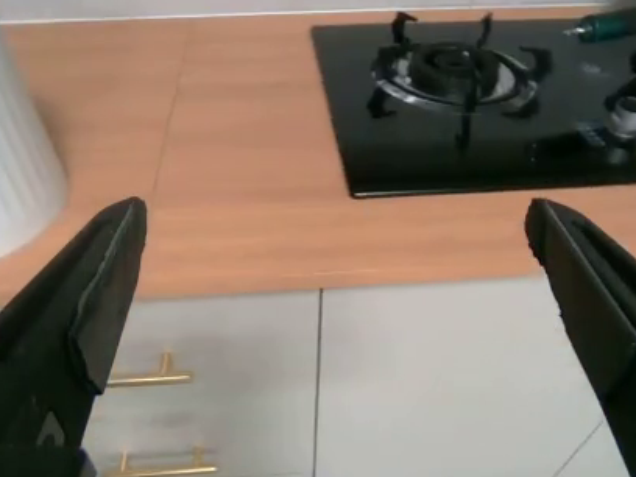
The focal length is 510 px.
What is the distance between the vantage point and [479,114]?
1.908 ft

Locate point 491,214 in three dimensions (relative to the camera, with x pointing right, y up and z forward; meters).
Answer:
(0.155, 0.022, 0.461)

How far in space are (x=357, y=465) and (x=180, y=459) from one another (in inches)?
9.98

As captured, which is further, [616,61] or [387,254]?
[616,61]

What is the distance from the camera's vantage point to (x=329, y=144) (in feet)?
1.763

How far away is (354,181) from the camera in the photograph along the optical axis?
19.20 inches

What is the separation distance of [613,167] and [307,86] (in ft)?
1.144

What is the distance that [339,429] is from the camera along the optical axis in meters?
0.645

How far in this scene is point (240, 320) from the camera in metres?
0.441

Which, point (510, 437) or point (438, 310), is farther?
point (510, 437)

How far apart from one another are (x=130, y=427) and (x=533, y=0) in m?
0.876

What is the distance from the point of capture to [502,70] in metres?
0.641

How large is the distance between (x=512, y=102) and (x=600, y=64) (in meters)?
0.186

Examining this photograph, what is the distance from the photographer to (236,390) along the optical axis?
539 millimetres

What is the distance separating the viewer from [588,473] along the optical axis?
2.974ft

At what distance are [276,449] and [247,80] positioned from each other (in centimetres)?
47.9

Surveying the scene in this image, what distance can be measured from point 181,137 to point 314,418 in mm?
360

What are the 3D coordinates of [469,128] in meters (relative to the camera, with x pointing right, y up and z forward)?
(0.166, 0.121, 0.561)

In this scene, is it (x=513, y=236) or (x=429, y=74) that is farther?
(x=429, y=74)

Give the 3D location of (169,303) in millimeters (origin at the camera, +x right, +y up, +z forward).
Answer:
(-120, -52, 408)

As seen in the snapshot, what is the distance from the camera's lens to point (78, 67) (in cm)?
66.1
